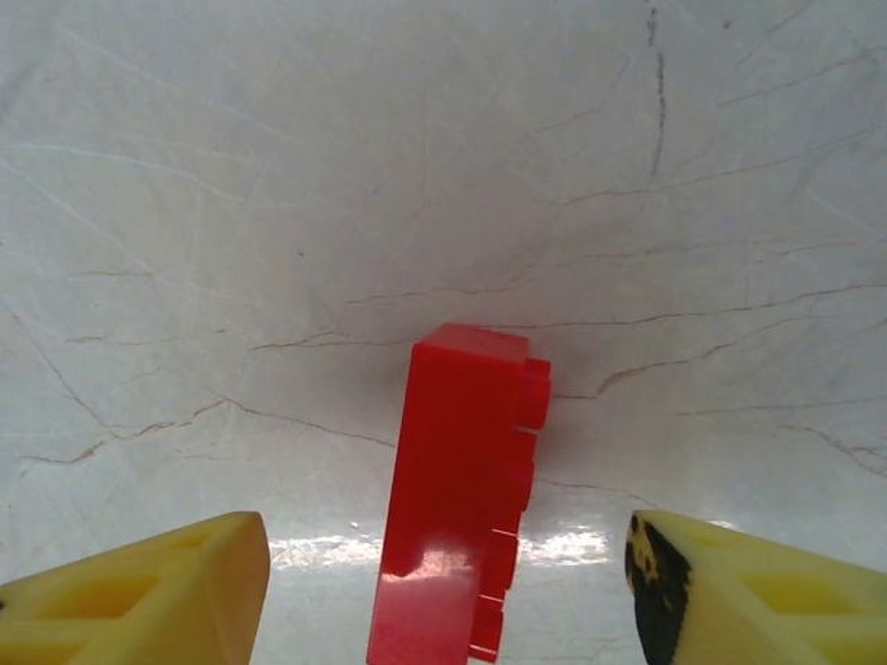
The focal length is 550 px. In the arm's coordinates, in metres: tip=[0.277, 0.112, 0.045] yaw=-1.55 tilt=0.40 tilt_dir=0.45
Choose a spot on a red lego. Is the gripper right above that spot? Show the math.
Red lego: pixel (478, 388)
Spot straight below the gripper: (447, 533)
Error right in the picture ~ 0.007 m
Error up in the picture ~ 0.026 m
Picture right, in the arm's axes = (cos(yaw), sin(yaw)) = (cos(-1.55), sin(-1.55)) = (0.021, -1.000)
Picture up, in the arm's axes = (-sin(yaw), cos(yaw)) = (1.000, 0.021)
Move = error right * picture right + error up * picture up = 0.007 * (0.021, -1.000) + 0.026 * (1.000, 0.021) = (0.026, -0.006) m
New position = tip + move = (0.277, 0.112) + (0.026, -0.006) = (0.303, 0.106) m
Distance to move = sqrt(0.026**2 + (-0.006)**2) = 0.027 m
Lined up (within 0.02 m)? 0.027 >= 0.02, so no
